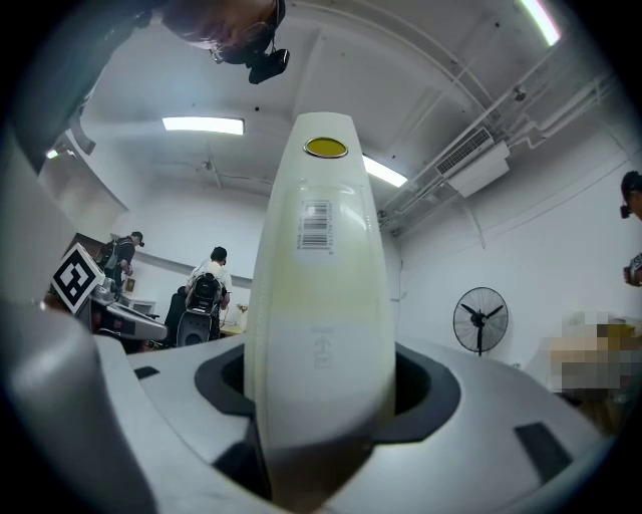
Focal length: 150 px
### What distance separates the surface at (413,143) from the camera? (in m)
1.698m.

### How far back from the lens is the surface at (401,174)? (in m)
1.704m.

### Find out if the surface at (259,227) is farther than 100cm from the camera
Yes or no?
Yes.

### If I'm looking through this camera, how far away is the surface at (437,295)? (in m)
2.140m.

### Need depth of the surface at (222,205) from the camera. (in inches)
94.7in.

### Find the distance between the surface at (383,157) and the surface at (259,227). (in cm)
234.7cm.

